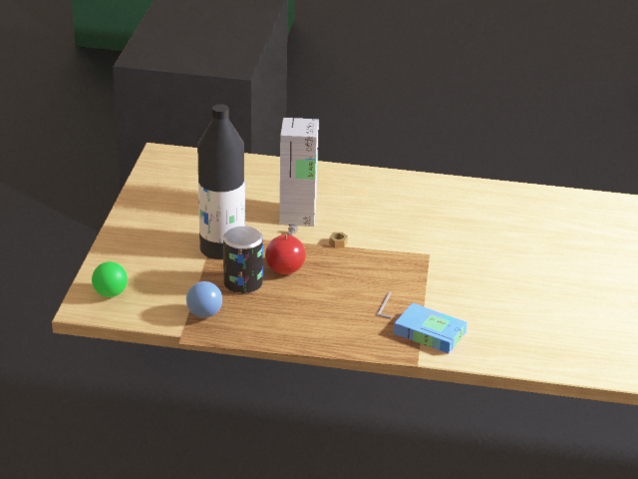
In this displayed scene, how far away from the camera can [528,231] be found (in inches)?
118.12

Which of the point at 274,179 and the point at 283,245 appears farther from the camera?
the point at 274,179

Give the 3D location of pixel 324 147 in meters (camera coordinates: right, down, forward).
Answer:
(0.019, -0.315, 5.079)

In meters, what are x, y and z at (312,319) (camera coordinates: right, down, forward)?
(-0.012, 0.148, 2.732)

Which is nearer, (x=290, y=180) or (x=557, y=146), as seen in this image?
(x=290, y=180)

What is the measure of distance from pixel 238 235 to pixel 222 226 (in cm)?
9.0

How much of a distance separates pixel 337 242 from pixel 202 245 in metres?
0.264

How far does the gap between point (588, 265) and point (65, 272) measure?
1.990m

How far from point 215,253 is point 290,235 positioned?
161 mm

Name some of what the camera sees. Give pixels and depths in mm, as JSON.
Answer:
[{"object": "box", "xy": [430, 327], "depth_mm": 2678}, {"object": "ball", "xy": [110, 278], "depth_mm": 2733}]

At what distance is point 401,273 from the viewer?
286.1 centimetres

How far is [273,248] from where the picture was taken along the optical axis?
9.231ft

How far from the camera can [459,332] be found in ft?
8.766

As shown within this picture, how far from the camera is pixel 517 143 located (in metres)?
5.136

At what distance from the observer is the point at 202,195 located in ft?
9.256

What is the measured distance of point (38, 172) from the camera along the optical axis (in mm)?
4896

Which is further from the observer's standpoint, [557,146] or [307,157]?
[557,146]

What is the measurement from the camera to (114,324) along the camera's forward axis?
270.6 centimetres
